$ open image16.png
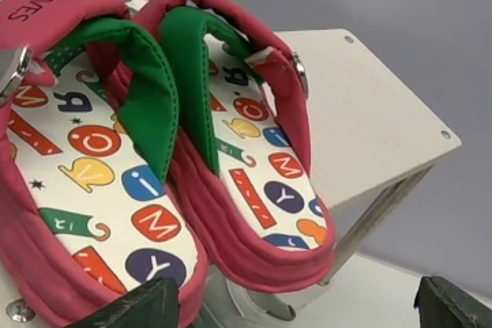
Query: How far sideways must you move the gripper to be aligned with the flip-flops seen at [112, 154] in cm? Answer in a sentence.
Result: The side offset from the fingertips to the flip-flops seen at [112, 154] works out to 9.7 cm to the left.
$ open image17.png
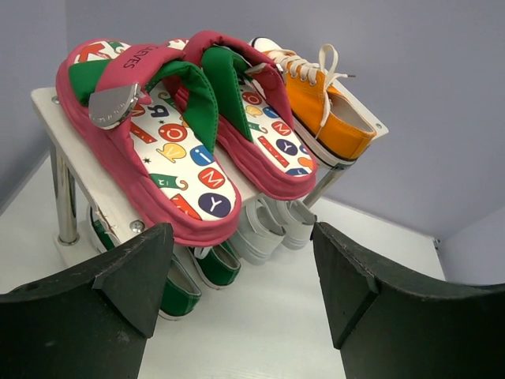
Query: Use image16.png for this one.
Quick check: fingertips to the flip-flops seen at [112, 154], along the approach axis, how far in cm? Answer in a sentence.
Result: Looking down the gripper's axis, the fingertips are behind the flip-flops seen at [112, 154] by 11.4 cm.
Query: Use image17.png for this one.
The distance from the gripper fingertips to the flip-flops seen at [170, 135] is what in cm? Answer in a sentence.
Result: The distance from the fingertips to the flip-flops seen at [170, 135] is 15.9 cm.
